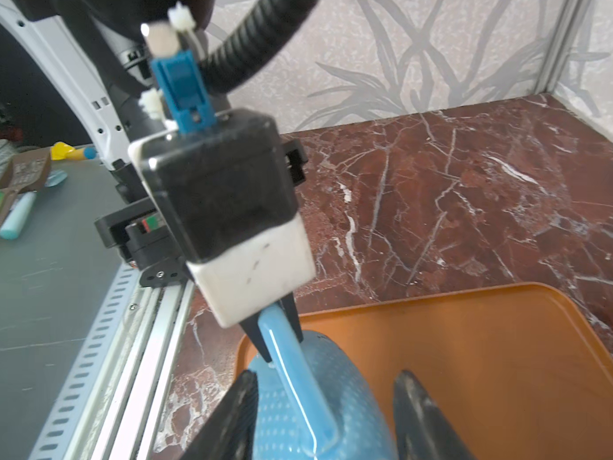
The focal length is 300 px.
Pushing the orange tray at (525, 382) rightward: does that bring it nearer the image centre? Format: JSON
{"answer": "no"}
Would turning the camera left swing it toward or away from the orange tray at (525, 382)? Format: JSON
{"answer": "away from"}
